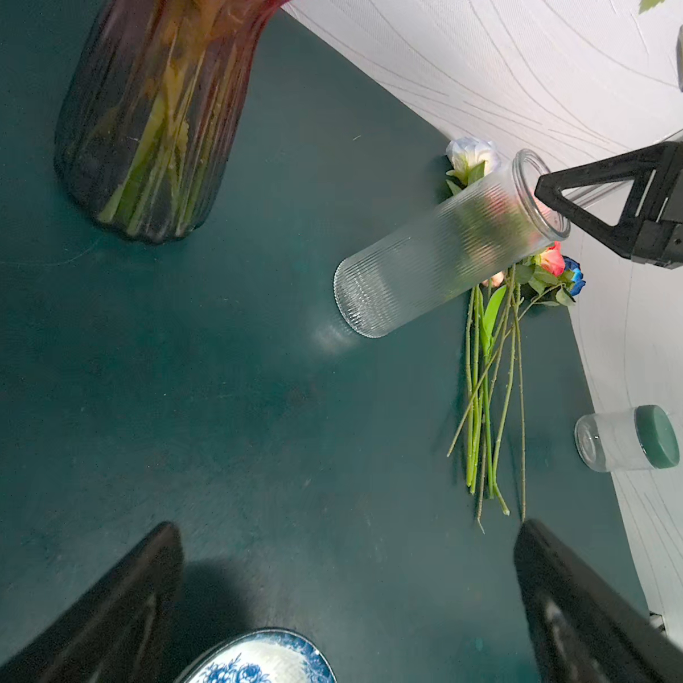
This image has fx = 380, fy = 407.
In the plane at right angles to the fingers, the tool must move to align with the dark ribbed vase by 4.3 inches left and 3.6 inches up.
Measured against the claw, the blue-and-white bowl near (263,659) lies left.
From the hand camera's perspective, the blue-and-white bowl is offset from the gripper centerline by 6.9 inches down.
To be level with the blue-and-white bowl, the gripper must still advance 2.2 inches.
Counting only the direction the gripper points, the dark ribbed vase is ahead of the jaw tips by 6.9 inches.
